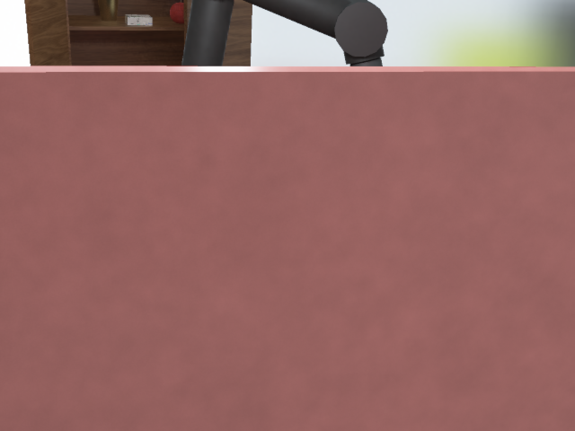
Camera-to-pixel [177, 50] range? I need it in cm. No need to be exact. The depth is 243 cm.
Identify whichever of pixel [350, 18] and pixel [181, 16] lies farther from the camera. I think pixel [181, 16].
depth from camera for pixel [269, 349]
I need it in cm. No need to be exact. Somewhere near 52 cm.
Depth of pixel [377, 19] from the viewer? I need it in cm. No need to be exact. Depth: 133 cm.
is pixel [279, 0] nearer to camera compared to pixel [245, 16] yes
How distant is pixel [177, 50] from pixel [245, 16]? I need it in cm. No need to be exact. Somewhere around 39 cm.
